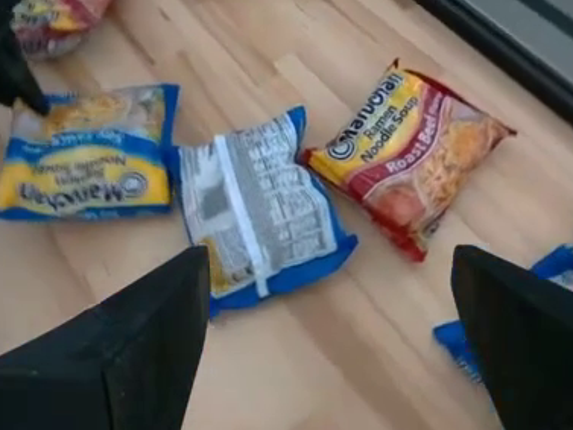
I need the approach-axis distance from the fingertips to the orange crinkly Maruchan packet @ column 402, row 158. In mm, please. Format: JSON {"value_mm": 248}
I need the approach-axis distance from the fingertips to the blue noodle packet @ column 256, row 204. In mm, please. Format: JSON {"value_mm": 213}
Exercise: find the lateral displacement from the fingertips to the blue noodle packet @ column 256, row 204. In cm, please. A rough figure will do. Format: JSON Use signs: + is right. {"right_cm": -3}
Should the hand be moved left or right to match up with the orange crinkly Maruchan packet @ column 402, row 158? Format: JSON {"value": "right"}
